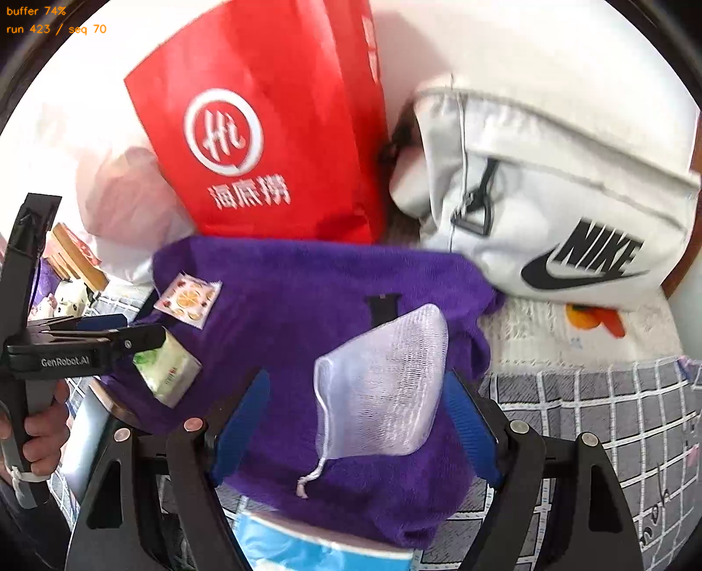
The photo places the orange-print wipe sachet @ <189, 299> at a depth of 25.7 cm.
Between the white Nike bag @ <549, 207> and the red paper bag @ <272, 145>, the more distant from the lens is the red paper bag.
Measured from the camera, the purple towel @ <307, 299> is 24.8 cm away.
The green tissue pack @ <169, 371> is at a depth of 18.6 cm.
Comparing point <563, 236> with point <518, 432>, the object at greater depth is point <563, 236>.
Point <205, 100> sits 15.0 cm from the camera.
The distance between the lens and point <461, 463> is 12.5 cm.
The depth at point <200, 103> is 15.3 cm.
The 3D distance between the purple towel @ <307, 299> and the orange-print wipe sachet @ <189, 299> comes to 13.9 cm.
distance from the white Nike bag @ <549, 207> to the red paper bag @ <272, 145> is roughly 21.4 cm
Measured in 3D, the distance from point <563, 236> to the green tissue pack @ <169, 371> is 33.5 cm.
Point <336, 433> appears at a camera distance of 16.6 cm.
